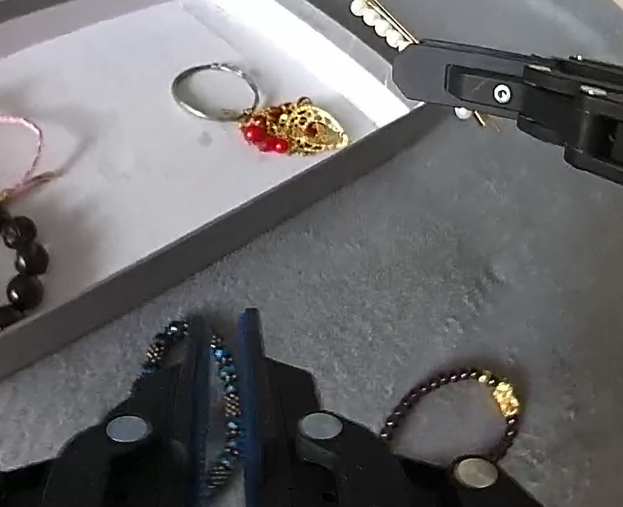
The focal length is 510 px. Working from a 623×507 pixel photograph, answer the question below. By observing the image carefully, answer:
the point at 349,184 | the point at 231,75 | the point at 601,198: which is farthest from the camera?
the point at 601,198

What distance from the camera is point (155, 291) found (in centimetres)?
18.4

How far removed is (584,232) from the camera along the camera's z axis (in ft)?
0.955

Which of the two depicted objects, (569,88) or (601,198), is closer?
(569,88)

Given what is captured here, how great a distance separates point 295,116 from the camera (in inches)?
9.89

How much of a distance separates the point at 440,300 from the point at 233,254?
98 millimetres

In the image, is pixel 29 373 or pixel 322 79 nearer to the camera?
pixel 29 373

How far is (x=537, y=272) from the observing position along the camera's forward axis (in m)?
0.259

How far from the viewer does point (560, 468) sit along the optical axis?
0.645 ft

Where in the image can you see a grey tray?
[79, 271]

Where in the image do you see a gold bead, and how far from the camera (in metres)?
(506, 400), 0.207 metres

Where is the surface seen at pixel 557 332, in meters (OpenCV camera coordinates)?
(0.129, 0.043, 0.239)

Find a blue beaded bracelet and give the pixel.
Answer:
(226, 418)

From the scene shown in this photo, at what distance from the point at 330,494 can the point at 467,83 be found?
0.389ft

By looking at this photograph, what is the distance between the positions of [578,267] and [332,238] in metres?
0.156

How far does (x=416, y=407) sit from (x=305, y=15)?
0.229 m

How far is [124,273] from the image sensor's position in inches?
6.05

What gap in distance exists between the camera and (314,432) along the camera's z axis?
0.080 meters

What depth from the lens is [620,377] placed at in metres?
0.234

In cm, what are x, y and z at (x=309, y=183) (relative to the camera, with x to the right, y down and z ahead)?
(0.0, -2.9, 20.9)
